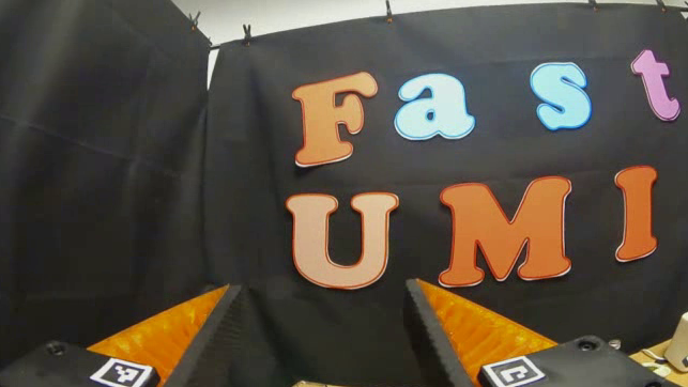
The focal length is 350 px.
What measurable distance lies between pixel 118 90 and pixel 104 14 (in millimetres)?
229

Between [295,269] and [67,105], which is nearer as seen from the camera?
[67,105]

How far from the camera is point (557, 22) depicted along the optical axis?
2.558ft

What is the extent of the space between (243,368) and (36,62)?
1.04 m

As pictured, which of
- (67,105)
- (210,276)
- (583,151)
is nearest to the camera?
(67,105)

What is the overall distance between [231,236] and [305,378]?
553 millimetres

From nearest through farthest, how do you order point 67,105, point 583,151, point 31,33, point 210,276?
point 31,33
point 67,105
point 583,151
point 210,276

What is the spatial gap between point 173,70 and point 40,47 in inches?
19.64

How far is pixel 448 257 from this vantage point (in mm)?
814

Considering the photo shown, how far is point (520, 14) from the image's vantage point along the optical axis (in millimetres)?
825

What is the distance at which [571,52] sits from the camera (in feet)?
2.48

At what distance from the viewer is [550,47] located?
2.564 ft

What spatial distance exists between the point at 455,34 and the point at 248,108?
2.285 ft

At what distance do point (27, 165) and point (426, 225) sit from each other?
87.6 centimetres

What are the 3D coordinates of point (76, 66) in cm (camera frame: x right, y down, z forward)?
(-56.9, -27.5, 51.5)

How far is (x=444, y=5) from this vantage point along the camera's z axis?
3.070ft

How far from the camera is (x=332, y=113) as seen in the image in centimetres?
95.0

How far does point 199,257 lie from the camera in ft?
3.06

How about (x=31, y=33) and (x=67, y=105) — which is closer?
(x=31, y=33)

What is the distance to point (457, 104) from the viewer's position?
0.85m

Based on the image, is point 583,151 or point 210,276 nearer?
point 583,151

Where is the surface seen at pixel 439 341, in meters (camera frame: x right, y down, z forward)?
(0.032, 0.058, 0.104)

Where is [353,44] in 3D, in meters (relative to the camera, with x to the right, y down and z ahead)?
(0.036, -0.519, 0.966)
